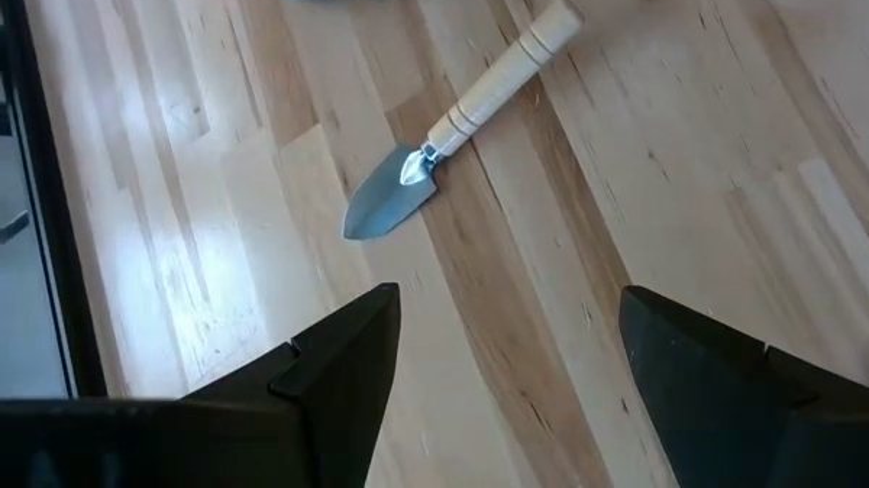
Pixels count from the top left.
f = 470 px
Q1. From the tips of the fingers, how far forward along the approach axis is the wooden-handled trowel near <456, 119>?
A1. About 14.4 cm, forward only.

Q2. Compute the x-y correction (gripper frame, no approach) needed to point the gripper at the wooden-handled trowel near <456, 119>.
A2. Go 1.6 cm left and 2.8 cm up.

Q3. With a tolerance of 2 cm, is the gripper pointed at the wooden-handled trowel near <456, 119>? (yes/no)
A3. No.

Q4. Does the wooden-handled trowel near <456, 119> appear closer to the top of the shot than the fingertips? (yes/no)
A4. Yes.

